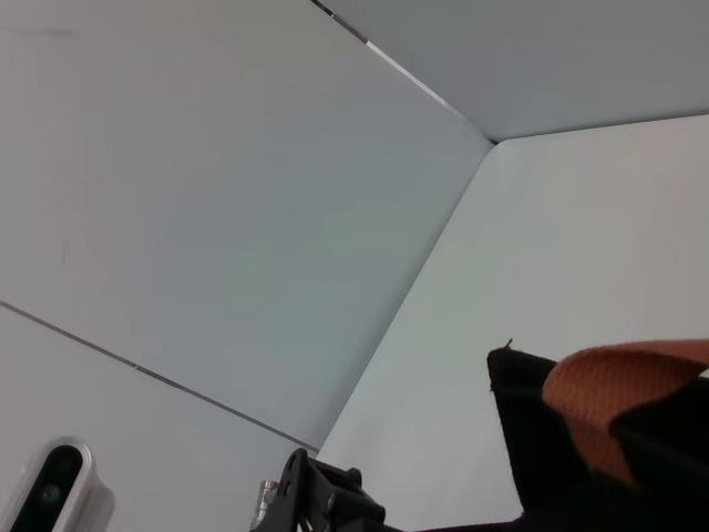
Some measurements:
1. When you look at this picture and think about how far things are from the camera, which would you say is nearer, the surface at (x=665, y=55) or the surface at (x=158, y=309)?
the surface at (x=665, y=55)
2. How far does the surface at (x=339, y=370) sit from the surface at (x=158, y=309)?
0.205 meters
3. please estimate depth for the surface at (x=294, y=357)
0.720 meters
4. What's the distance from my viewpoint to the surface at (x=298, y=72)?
0.678 meters
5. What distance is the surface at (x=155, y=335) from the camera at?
0.663 meters
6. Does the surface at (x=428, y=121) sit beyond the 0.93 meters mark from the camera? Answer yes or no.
no
